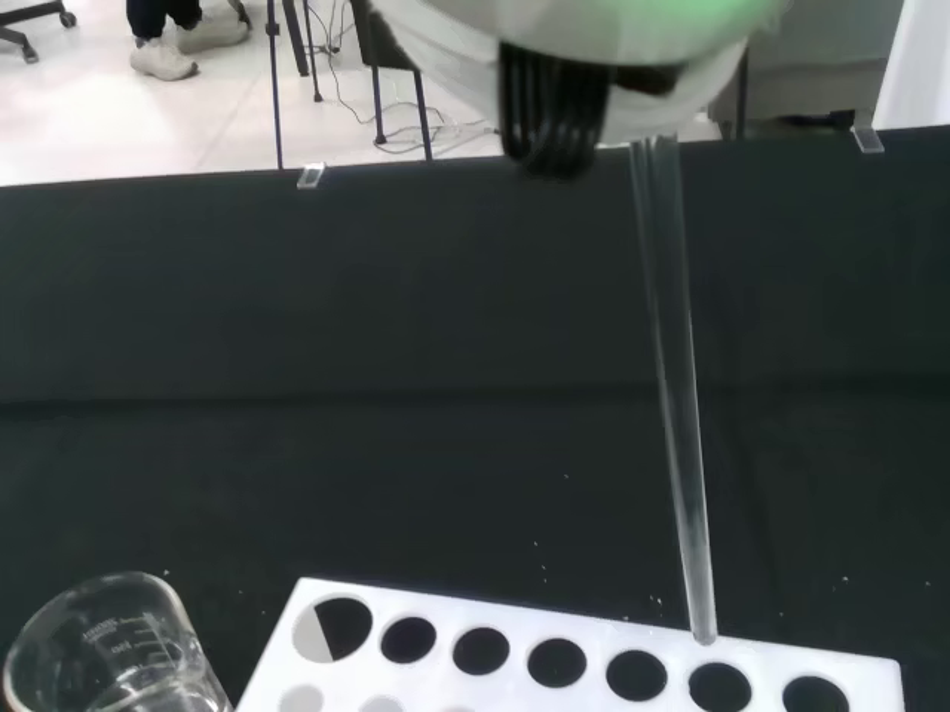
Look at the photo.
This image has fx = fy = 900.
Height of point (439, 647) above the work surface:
91 millimeters
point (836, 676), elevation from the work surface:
91 millimeters
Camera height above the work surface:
389 millimeters
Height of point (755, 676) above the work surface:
91 millimeters
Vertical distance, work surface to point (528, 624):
92 millimeters
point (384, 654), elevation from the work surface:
88 millimeters
